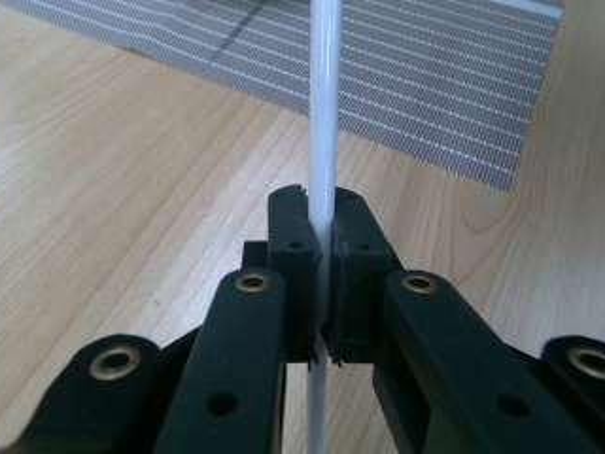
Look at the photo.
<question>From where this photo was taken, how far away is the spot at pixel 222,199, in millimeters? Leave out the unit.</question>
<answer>190</answer>
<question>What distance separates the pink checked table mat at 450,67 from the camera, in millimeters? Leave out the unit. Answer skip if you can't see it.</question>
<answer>skip</answer>
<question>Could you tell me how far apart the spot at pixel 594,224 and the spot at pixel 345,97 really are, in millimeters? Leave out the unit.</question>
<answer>134</answer>
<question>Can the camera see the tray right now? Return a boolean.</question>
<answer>False</answer>
